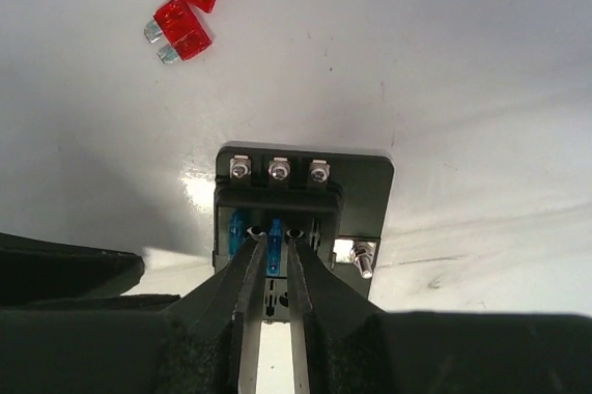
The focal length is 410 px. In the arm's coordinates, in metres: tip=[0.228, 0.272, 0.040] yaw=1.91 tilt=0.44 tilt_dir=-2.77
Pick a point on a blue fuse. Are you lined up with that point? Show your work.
Blue fuse: at (275, 240)
Spot straight below the gripper: (269, 236)
Error right in the picture ~ 0.003 m
Error up in the picture ~ -0.001 m
Picture right, in the arm's axes = (cos(yaw), sin(yaw)) = (cos(1.91), sin(1.91)) = (-0.333, 0.943)
Picture up, in the arm's axes = (-sin(yaw), cos(yaw)) = (-0.943, -0.333)
Move = error right * picture right + error up * picture up = 0.003 * (-0.333, 0.943) + (-0.001) * (-0.943, -0.333) = (0.000, 0.003) m
Target = tip + move = (0.228, 0.272) + (0.000, 0.003) = (0.228, 0.275) m
Distance to move = sqrt(0.000**2 + 0.003**2) = 0.003 m
Lined up (within 0.02 m)? 0.003 < 0.02, so yes
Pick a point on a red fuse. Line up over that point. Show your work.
Red fuse: at (175, 22)
Spot straight below the gripper: (269, 236)
Error right in the picture ~ -0.031 m
Error up in the picture ~ 0.075 m
Picture right, in the arm's axes = (cos(yaw), sin(yaw)) = (cos(1.91), sin(1.91)) = (-0.333, 0.943)
Picture up, in the arm's axes = (-sin(yaw), cos(yaw)) = (-0.943, -0.333)
Move = error right * picture right + error up * picture up = -0.031 * (-0.333, 0.943) + 0.075 * (-0.943, -0.333) = (-0.060, -0.054) m
Target = tip + move = (0.228, 0.272) + (-0.060, -0.054) = (0.168, 0.218) m
Distance to move = sqrt((-0.060)**2 + (-0.054)**2) = 0.081 m
Lined up to begin with (within 0.02 m)? 0.081 >= 0.02, so no
